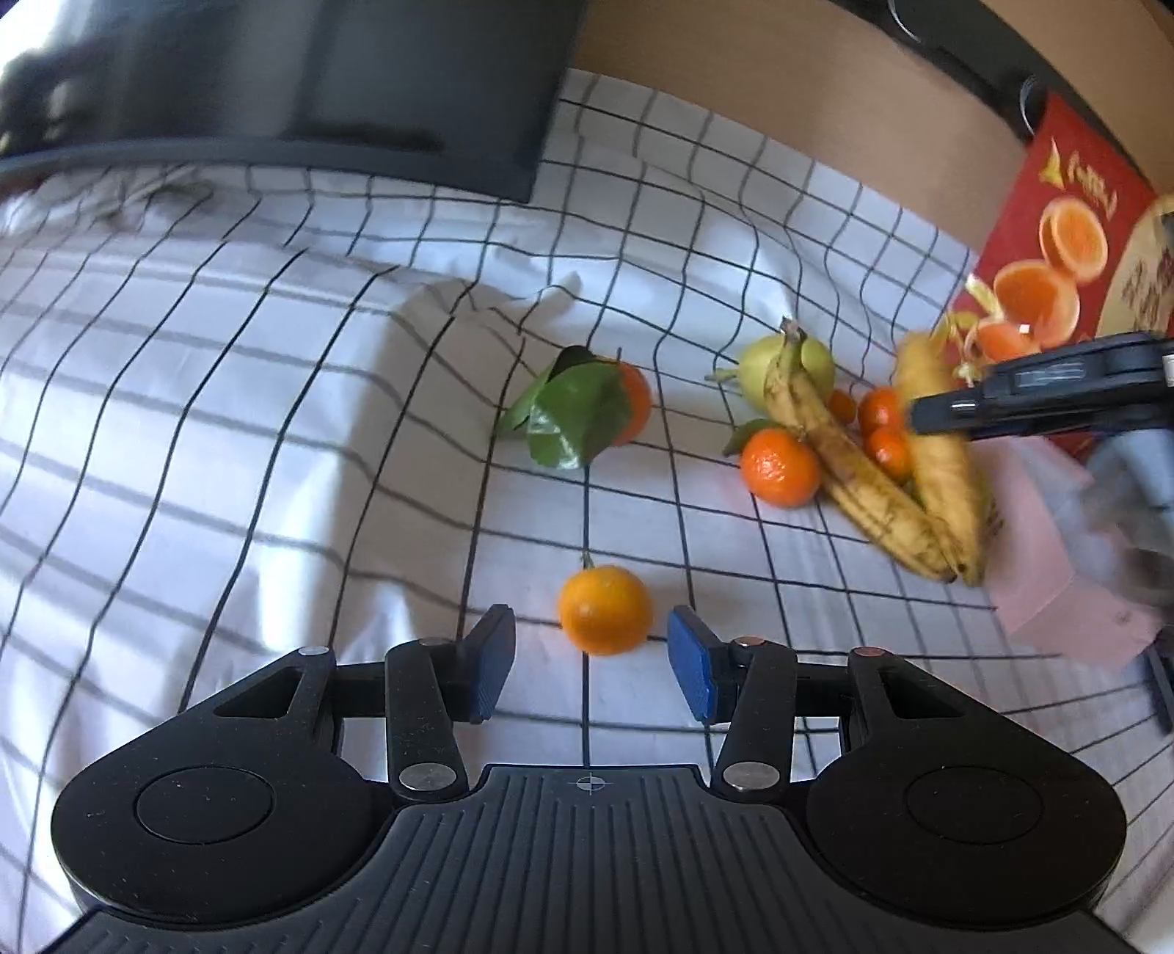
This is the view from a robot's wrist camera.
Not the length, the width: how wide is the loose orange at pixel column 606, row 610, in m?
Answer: Probably around 0.035m.
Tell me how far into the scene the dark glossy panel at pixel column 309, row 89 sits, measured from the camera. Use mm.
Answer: I'd say 210mm.
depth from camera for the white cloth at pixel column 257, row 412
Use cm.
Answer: The depth is 18.5cm.
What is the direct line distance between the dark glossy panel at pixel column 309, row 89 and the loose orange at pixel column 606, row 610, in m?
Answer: I'd say 0.301m.
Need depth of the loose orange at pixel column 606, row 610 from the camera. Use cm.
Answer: Close to 18.5cm.
